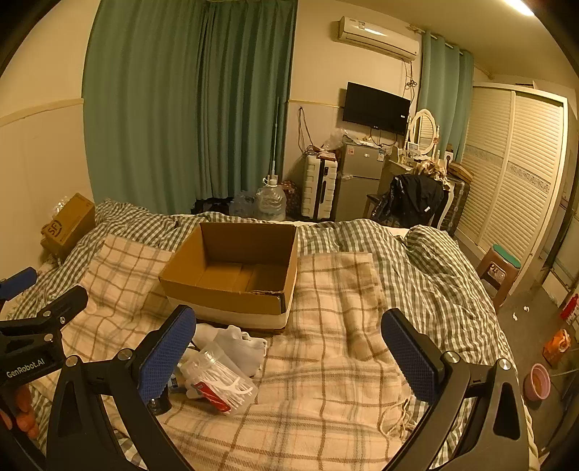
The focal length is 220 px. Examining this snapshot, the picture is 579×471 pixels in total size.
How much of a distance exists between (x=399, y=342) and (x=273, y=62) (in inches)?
96.37

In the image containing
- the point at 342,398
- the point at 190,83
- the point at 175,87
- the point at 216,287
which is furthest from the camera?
the point at 190,83

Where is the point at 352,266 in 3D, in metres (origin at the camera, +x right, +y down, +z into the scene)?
(0.133, 0.050, 0.458)

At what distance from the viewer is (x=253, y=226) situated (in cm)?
45.4

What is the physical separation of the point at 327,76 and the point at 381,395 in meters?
2.429

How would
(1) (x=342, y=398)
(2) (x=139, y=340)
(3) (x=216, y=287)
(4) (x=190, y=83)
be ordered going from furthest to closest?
(4) (x=190, y=83) > (3) (x=216, y=287) > (2) (x=139, y=340) > (1) (x=342, y=398)

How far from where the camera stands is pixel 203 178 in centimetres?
222.4

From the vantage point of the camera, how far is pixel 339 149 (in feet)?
6.312

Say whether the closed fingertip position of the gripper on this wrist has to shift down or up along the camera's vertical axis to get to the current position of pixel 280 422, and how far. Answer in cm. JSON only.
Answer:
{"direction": "down", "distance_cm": 16.9}

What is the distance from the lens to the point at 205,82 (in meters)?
1.700

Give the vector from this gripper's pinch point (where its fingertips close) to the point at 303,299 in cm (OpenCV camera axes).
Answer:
(2.6, 7.2, 28.8)

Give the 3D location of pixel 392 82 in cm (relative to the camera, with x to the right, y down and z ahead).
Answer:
(110.0, -171.3, 173.3)

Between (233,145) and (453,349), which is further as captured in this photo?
(233,145)

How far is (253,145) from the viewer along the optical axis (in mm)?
2157

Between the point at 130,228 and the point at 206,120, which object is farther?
the point at 206,120

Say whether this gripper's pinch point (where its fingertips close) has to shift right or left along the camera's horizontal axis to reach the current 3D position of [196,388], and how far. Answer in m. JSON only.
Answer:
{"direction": "left", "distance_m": 0.111}

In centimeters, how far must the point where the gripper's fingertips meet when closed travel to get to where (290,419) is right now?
18.3

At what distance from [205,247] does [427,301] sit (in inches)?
20.78

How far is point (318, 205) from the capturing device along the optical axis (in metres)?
2.038

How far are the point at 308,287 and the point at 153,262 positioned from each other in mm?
378

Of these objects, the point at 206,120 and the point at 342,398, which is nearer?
the point at 342,398

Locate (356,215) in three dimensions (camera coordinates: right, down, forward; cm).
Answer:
(65.8, -27.4, 211.7)

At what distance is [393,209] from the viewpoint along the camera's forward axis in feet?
4.535

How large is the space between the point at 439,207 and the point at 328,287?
1338 millimetres

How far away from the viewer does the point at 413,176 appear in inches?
50.14

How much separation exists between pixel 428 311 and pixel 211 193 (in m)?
2.407

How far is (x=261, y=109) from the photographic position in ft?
6.507
